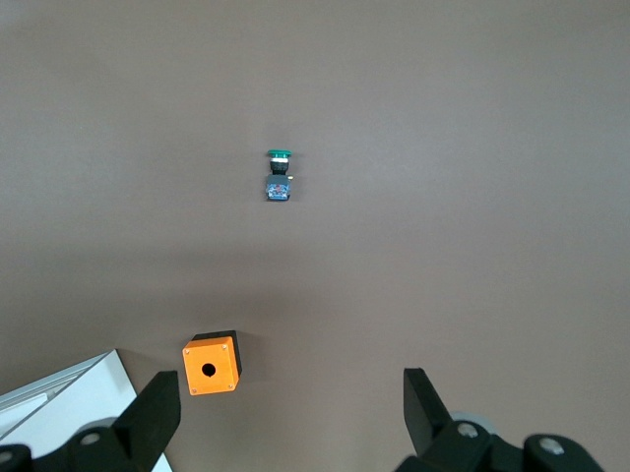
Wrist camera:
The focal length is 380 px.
| distance from camera to the point at 485,71 (cm) | 59.9 |
| the point at 485,71 ↔ the point at 489,201 distance (cm) | 20.6 |
| distance from camera to the point at 489,201 (cm) | 62.3 |
| the point at 383,405 camera distance (cm) | 66.6 |
